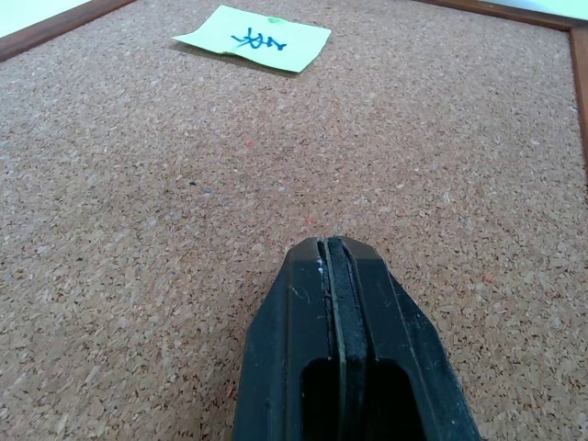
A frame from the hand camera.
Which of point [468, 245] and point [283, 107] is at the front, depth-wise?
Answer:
point [468, 245]
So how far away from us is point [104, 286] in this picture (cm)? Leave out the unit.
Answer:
10.1
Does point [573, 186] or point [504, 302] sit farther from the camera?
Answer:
point [573, 186]
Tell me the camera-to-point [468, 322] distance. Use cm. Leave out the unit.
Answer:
9.7
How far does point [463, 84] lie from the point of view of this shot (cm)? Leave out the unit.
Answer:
17.9
